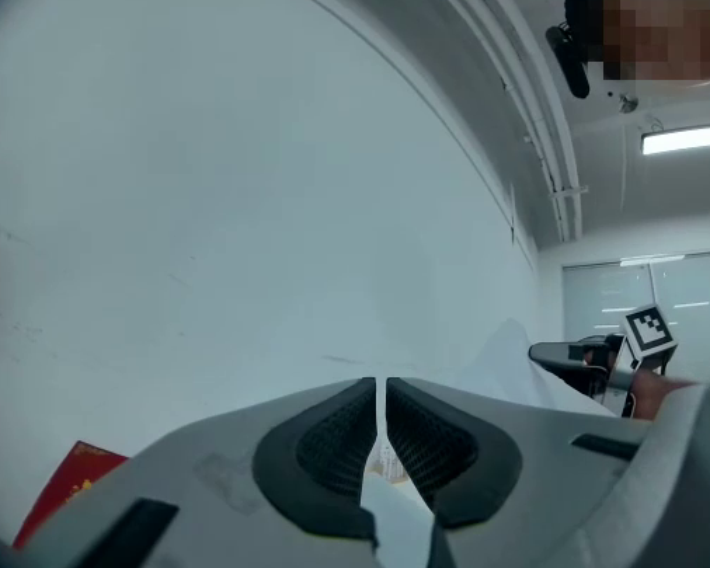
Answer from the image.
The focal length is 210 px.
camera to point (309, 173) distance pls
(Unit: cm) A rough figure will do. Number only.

42

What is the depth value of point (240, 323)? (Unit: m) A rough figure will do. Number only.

0.34

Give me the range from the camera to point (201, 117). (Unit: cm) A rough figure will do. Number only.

28

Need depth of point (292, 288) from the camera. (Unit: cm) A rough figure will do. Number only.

39

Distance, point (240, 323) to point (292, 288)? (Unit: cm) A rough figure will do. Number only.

11

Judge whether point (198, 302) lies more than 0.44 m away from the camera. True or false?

False.

